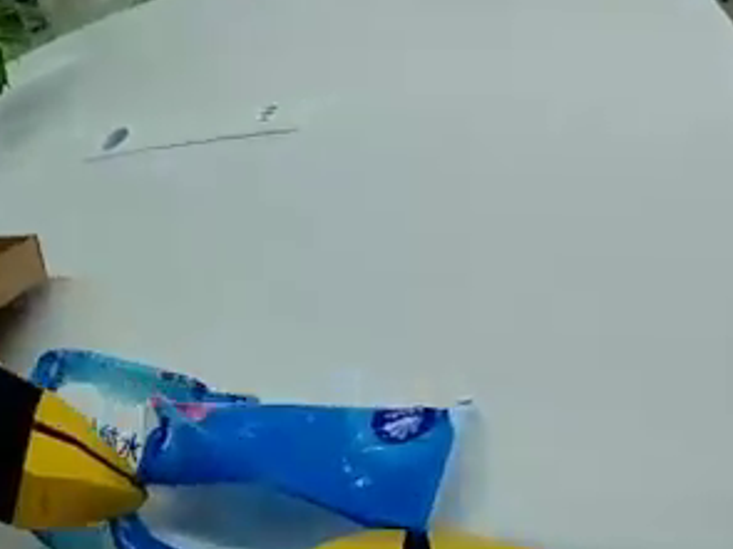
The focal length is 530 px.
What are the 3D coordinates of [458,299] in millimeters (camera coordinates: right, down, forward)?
(52, 14, 292)

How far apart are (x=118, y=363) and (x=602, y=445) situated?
259 mm

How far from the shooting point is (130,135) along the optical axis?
0.548m

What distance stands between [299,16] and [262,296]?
48.7 cm

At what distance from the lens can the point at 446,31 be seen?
0.518 metres

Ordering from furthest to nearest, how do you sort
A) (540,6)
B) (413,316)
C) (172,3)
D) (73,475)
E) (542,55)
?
(172,3) > (540,6) > (542,55) > (413,316) > (73,475)

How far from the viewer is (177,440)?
15.2 centimetres

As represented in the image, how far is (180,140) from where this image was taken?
1.642 ft

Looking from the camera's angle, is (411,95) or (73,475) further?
(411,95)

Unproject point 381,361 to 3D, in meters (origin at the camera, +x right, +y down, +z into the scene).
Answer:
(0.008, 0.047, 0.278)

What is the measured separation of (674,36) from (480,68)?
219mm

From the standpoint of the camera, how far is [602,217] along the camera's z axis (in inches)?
11.96

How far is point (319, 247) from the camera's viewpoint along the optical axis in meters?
0.347

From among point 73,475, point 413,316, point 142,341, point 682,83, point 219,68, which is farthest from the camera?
point 219,68

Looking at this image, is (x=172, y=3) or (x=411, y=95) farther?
(x=172, y=3)

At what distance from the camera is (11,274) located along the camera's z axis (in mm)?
359

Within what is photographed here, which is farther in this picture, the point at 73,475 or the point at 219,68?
the point at 219,68

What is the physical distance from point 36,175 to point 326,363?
20.92 inches

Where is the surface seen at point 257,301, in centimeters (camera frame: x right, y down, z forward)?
(-7.0, 1.7, 32.9)

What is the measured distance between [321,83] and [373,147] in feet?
0.463

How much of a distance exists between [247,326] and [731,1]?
2.946 meters

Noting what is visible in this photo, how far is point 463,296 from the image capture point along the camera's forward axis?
29.3cm

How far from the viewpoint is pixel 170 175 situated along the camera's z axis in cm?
46.1
